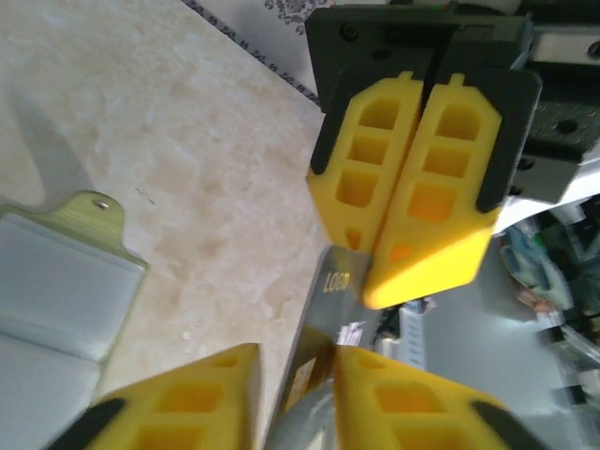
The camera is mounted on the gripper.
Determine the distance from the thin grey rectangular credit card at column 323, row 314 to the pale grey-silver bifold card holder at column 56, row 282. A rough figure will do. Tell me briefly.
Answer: Roughly 230 mm.
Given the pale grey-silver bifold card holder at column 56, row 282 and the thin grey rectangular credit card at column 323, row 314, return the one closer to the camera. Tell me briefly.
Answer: The thin grey rectangular credit card is closest.
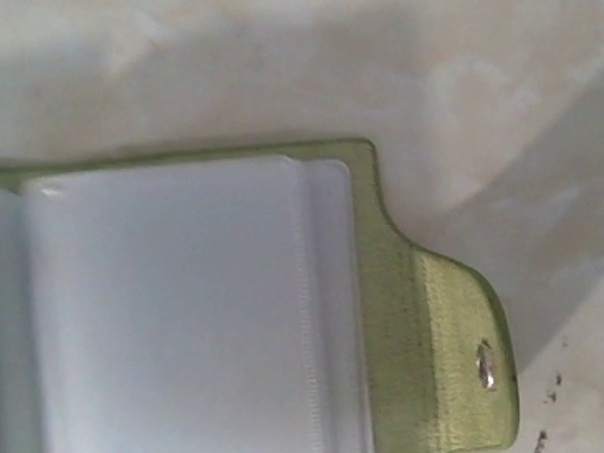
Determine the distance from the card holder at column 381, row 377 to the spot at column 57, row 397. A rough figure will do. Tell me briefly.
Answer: Roughly 74 mm.
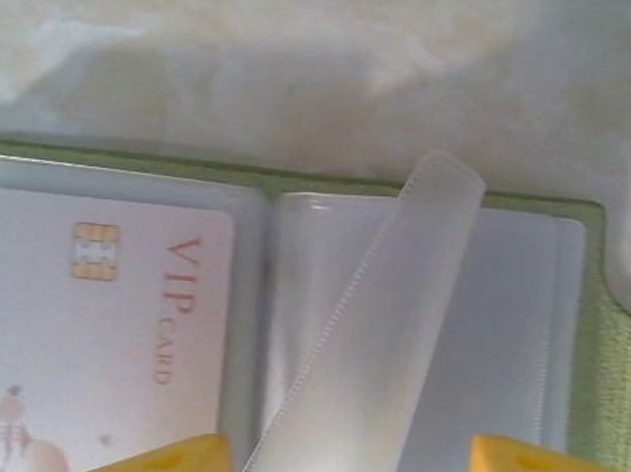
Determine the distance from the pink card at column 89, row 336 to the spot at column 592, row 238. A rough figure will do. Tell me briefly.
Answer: Roughly 118 mm.
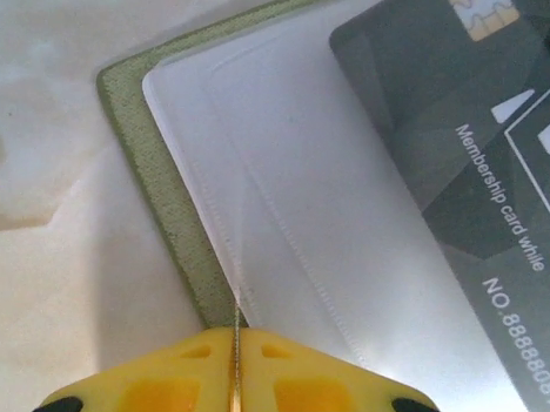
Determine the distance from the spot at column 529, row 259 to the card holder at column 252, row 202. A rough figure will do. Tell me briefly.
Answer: Roughly 51 mm.
